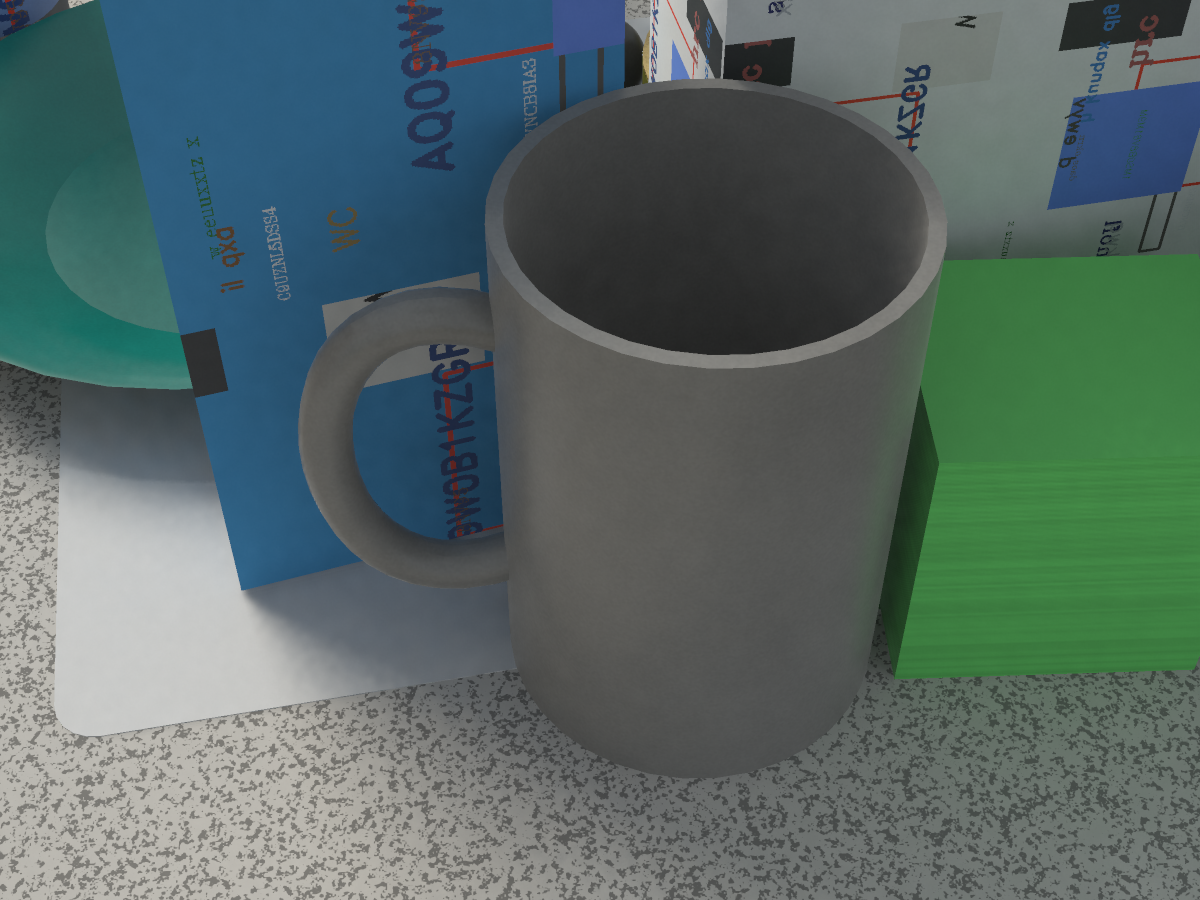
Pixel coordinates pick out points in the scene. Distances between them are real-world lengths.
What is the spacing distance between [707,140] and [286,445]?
0.343 feet

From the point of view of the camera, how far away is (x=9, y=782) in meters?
0.339

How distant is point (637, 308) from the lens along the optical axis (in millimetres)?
345

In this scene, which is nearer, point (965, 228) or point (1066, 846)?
point (1066, 846)

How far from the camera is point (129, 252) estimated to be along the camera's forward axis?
445 millimetres

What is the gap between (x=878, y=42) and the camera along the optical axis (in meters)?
0.315

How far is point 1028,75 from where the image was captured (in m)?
0.328

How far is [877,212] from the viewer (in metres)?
0.307

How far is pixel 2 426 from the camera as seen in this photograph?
407 mm

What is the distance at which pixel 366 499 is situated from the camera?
1.066 ft

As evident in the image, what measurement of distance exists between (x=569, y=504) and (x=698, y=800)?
0.077 metres

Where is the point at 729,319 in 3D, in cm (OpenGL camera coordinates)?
(2.6, 2.7, -34.9)

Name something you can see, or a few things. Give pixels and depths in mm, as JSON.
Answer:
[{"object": "block", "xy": [1052, 473], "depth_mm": 312}]

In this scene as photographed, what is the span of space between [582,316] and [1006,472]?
0.287ft

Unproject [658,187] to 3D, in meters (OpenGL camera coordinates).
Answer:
(0.011, 0.050, -0.324)

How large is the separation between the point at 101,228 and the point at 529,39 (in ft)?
0.646

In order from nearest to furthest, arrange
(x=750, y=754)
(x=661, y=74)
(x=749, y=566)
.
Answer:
1. (x=749, y=566)
2. (x=750, y=754)
3. (x=661, y=74)

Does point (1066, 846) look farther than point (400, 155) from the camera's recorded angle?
Yes
